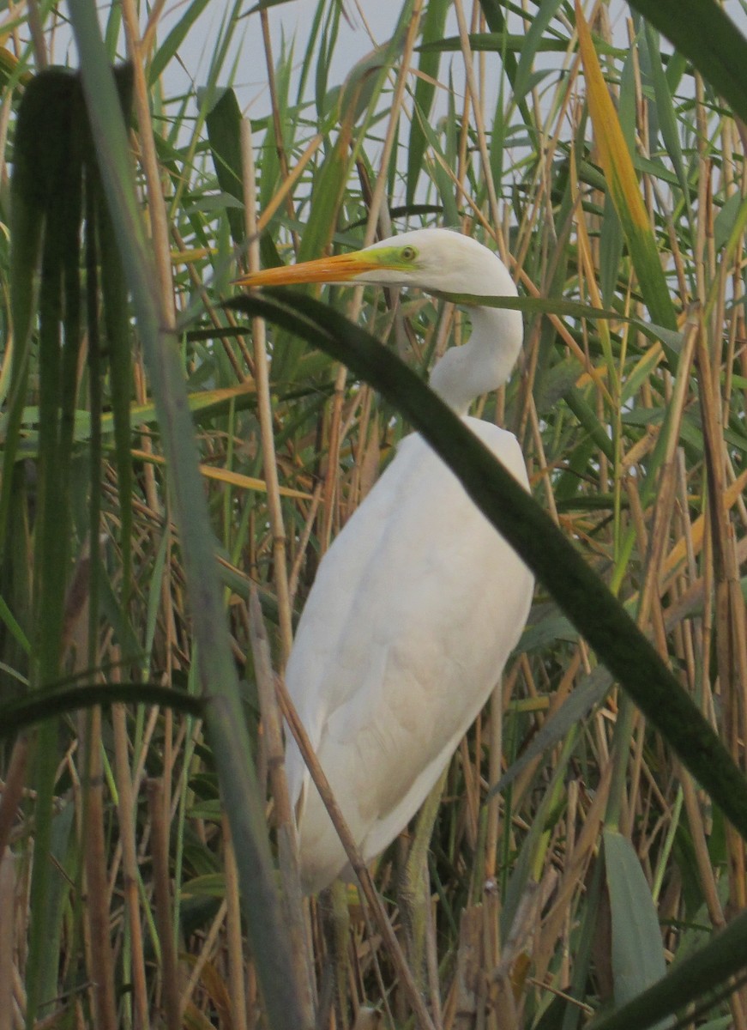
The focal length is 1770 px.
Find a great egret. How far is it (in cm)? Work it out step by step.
Pixel: (407, 578)
Edges: (366, 857), (454, 233)
Apparent span = sqrt((454 - 366)**2 + (857 - 233)**2) = 630 px
Actual span ~ 53.3 cm
Depth = focal length * actual span / apparent span = 1770 * 53.3 / 630 = 149.7 cm
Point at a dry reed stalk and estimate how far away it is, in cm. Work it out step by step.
Pixel: (267, 403)
Edges: (246, 120), (287, 656)
Apparent span = sqrt((287 - 246)**2 + (656 - 120)**2) = 538 px
Actual span ~ 34.6 cm
Depth = focal length * actual span / apparent span = 1770 * 34.6 / 538 = 113.8 cm
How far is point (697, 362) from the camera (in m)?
1.169
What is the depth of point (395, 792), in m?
1.479
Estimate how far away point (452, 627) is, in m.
1.526
